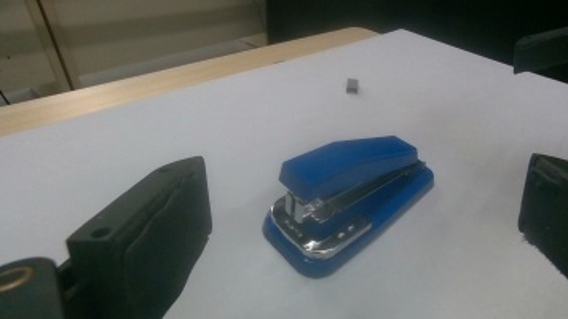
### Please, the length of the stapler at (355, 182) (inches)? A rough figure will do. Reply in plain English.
The length of the stapler at (355, 182) is about 4 inches.

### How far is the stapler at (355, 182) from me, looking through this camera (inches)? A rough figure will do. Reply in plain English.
The distance between the lens and the stapler at (355, 182) is 8 inches.

